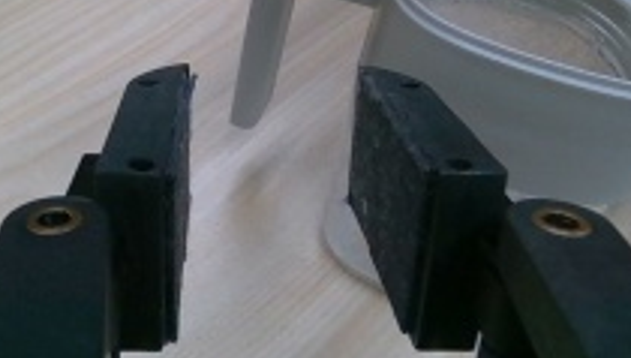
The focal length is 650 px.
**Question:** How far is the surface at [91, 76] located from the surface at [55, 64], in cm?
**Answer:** around 1.7 cm

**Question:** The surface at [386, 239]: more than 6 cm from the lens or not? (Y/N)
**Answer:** Y

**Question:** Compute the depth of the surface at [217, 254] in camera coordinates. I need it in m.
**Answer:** around 0.215 m

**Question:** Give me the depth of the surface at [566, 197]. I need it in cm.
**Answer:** around 15.5 cm

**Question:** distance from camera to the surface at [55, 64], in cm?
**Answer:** around 25.4 cm

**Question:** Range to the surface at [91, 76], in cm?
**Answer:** around 25.3 cm

